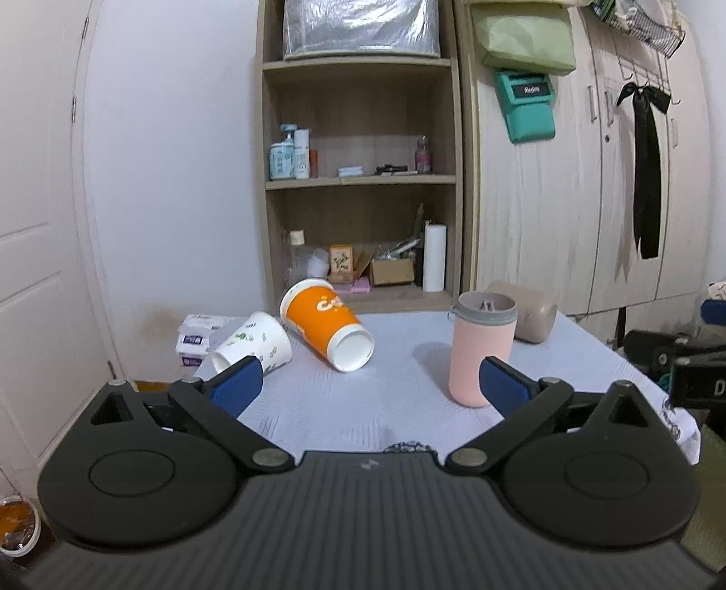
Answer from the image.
Would the orange paper cup be too wide to fit between fingers spread 37 mm apart?
A) Yes
B) No
A) Yes
Which horizontal direction does the orange paper cup take toward the tissue pack in this image, right or left?
A) right
B) left
B) left
Does the tissue pack have to move farther from or closer to the camera to get to the orange paper cup?
A) closer
B) farther
A) closer
